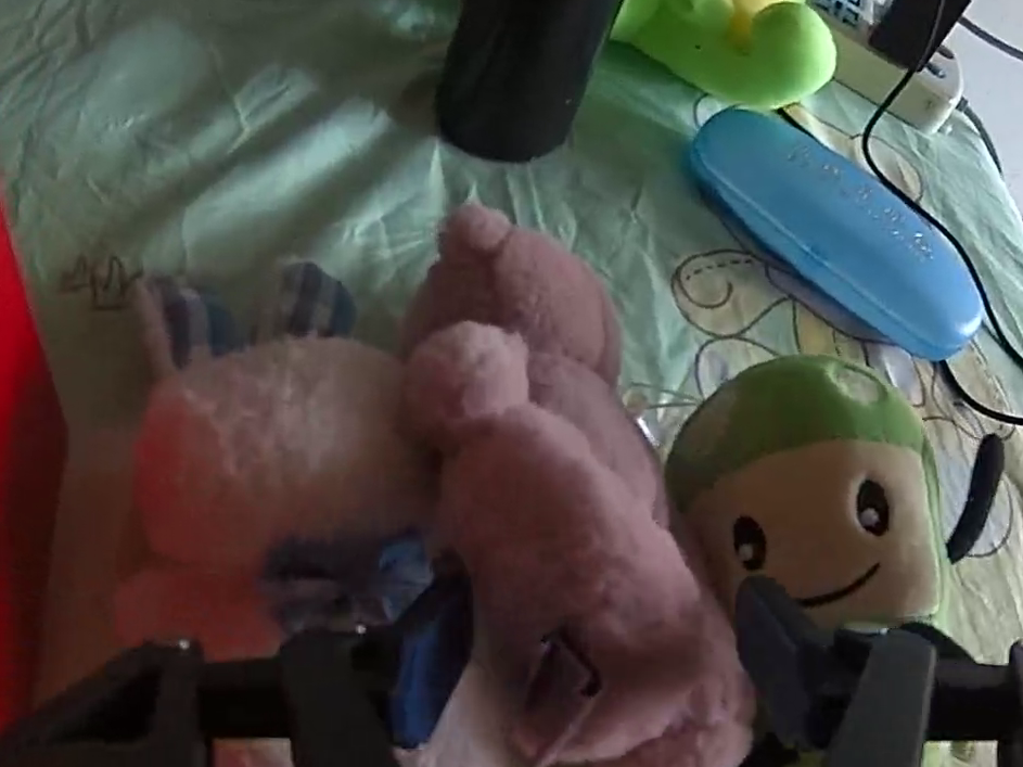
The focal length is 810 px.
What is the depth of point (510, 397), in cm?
17.3
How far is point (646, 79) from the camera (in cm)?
38.8
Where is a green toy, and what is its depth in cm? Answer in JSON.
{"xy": [800, 478], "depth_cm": 20.3}
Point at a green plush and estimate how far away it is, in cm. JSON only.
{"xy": [721, 13], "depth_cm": 34.0}
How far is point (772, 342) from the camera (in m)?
0.32
